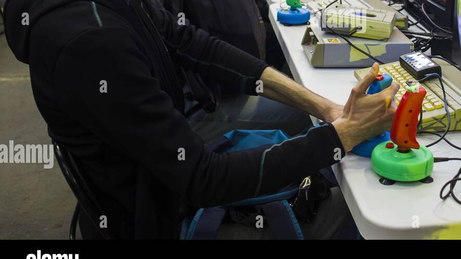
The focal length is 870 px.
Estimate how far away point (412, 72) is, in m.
1.777
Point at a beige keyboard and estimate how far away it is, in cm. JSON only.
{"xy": [457, 98], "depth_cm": 168.5}
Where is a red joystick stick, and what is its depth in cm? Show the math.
Pixel: (406, 143)
Edges: (398, 180), (413, 85)
Span in pixels = √((413 − 398)² + (180 − 85)²) = 96 px
Real span ≈ 16.3 cm
Distance = focal length × real span / span in pixels = 870 × 16.3 / 96 = 147.7 cm
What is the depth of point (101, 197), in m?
1.512
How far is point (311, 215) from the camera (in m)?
1.627
